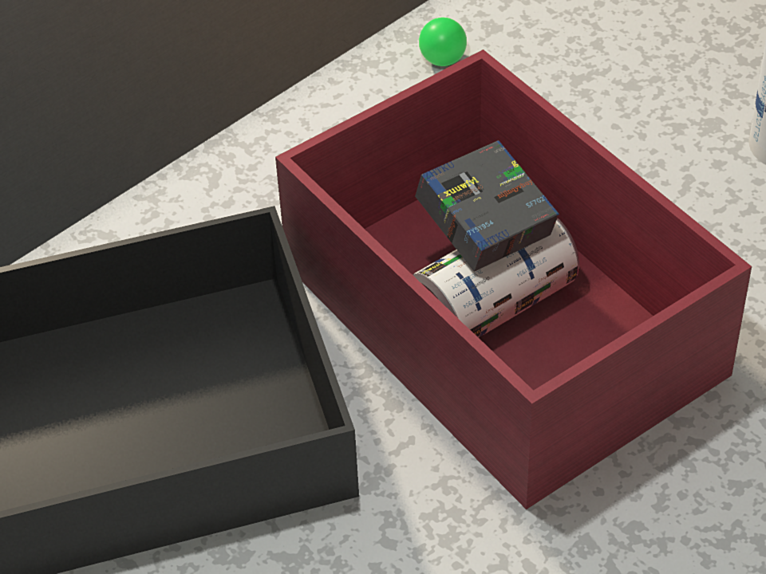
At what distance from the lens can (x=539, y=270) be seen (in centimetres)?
133.0

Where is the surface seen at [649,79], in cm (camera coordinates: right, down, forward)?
(23.4, -18.3, 155.5)

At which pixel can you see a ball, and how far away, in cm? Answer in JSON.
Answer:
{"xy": [442, 41], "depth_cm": 154.3}

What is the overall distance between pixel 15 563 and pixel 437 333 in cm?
32.9

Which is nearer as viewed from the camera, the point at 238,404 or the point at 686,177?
the point at 238,404

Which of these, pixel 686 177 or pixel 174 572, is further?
pixel 686 177

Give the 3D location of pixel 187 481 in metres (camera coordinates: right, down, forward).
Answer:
(-0.132, 0.132, 1.192)

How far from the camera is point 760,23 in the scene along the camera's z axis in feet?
5.255

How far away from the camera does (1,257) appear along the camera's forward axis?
5.779 ft

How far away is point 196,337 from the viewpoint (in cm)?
136.3

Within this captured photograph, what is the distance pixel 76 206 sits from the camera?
1.799 m

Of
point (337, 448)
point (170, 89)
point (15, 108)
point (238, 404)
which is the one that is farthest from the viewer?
point (170, 89)

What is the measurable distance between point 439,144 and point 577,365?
312 mm

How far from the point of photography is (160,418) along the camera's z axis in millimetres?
1310

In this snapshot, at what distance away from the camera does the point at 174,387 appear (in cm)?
133.0

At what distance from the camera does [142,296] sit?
54.09 inches

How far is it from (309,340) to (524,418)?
19.3 centimetres

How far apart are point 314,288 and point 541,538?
285 millimetres
